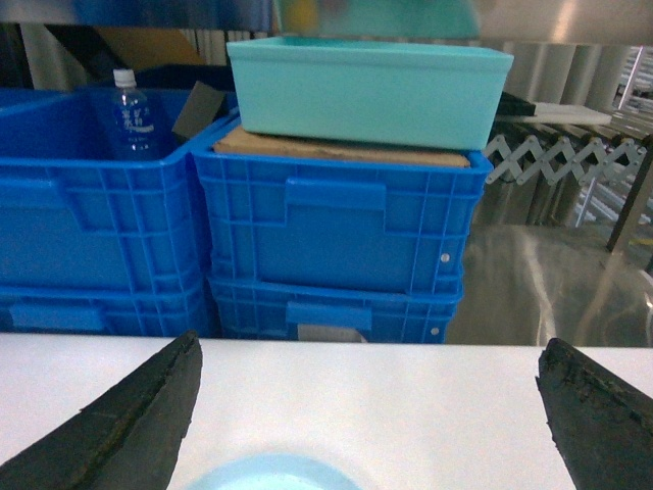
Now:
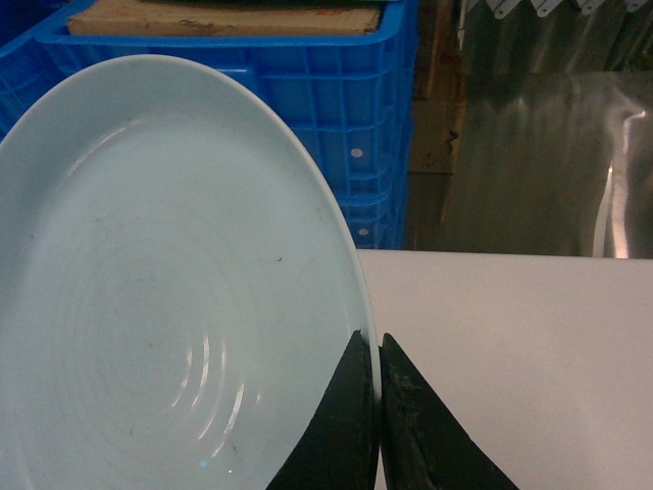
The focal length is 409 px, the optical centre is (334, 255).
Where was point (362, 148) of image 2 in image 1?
[450, 254]
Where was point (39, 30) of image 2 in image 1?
[189, 148]
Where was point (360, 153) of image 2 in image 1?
[447, 258]
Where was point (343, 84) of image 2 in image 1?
[450, 201]
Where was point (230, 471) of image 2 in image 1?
out of view
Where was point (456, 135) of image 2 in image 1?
hidden
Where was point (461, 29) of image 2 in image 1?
hidden
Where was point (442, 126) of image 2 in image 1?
hidden
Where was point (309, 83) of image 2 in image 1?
[425, 199]
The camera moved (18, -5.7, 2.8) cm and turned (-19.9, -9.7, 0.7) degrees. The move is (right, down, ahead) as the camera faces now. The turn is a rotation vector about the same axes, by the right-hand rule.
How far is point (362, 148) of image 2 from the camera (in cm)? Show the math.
Same point in image 1: (450, 254)
Lens distortion: small
With the camera's turn undone = (450, 254) rotated by (19.9, 9.7, -0.7) degrees = (540, 98)
Parallax in x = 540 - 362 = 178 px
Pixels from centre = 540 - 334 = 206 px
Depth = (focal length · move right - pixels from centre · move ahead) / parallax = (409 · 18 - 206 · 2.8) / 178 = (7362 - 576.8) / 178 = 6785.2 / 178 = 38.1 cm
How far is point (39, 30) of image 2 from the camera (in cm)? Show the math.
Same point in image 1: (189, 148)
Lens distortion: small
With the camera's turn undone = (189, 148) rotated by (19.9, 9.7, -0.7) degrees = (244, -15)
Parallax in x = 244 - 39 = 205 px
Pixels from centre = 244 - 334 = -90 px
Depth = (focal length · move right - pixels from centre · move ahead) / parallax = (409 · 18 - (-90) · 2.8) / 205 = (7362 - (-252)) / 205 = 7614 / 205 = 37.1 cm
